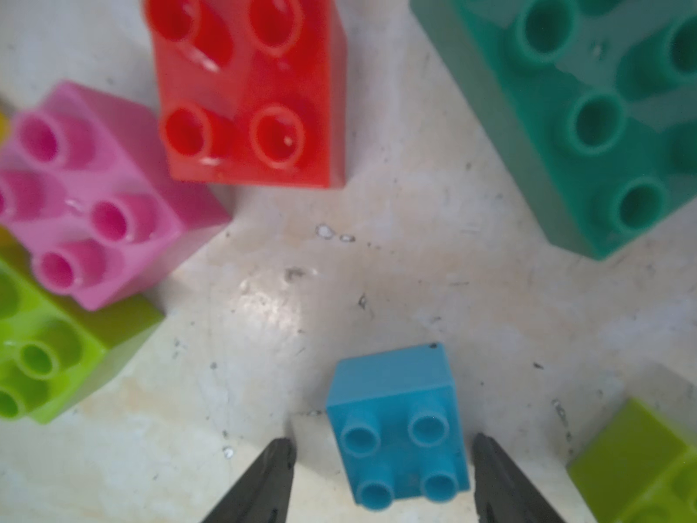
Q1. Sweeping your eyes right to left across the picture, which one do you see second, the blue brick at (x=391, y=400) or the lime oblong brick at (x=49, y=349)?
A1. the lime oblong brick

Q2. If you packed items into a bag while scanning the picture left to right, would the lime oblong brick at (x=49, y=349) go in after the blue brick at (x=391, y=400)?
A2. no

